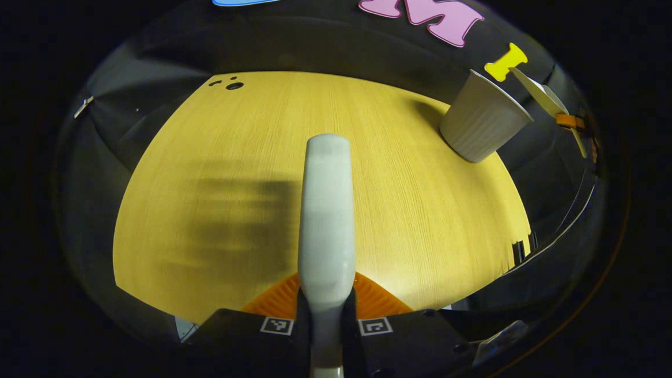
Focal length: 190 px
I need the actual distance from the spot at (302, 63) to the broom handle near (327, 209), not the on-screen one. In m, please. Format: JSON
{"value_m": 0.58}

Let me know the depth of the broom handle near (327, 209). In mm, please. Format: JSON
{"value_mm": 118}

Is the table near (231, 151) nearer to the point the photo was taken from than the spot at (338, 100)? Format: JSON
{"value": true}

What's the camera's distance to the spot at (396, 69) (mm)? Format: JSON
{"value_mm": 448}

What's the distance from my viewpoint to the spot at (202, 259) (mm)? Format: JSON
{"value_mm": 178}

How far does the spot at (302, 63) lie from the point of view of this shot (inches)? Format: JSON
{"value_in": 18}

